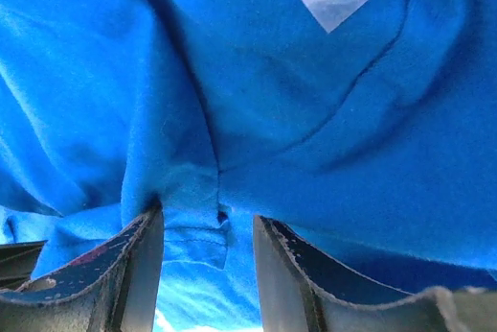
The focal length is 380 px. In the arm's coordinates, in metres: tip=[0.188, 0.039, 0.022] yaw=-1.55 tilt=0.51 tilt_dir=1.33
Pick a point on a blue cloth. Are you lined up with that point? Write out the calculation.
Blue cloth: pixel (106, 71)
Where the gripper would land: (208, 211)
Offset right in the picture ~ -0.029 m
Offset up in the picture ~ 0.059 m
Picture right, in the arm's axes = (cos(yaw), sin(yaw)) = (cos(-1.55), sin(-1.55)) = (0.021, -1.000)
Picture up, in the arm's axes = (-sin(yaw), cos(yaw)) = (1.000, 0.021)
Move = offset right * picture right + offset up * picture up = -0.029 * (0.021, -1.000) + 0.059 * (1.000, 0.021) = (0.058, 0.030) m
Goal = tip + move = (0.188, 0.039) + (0.058, 0.030) = (0.246, 0.069) m
Length of the move = sqrt(0.058**2 + 0.030**2) = 0.065 m
Lined up (within 0.02 m)? 0.065 >= 0.02, so no
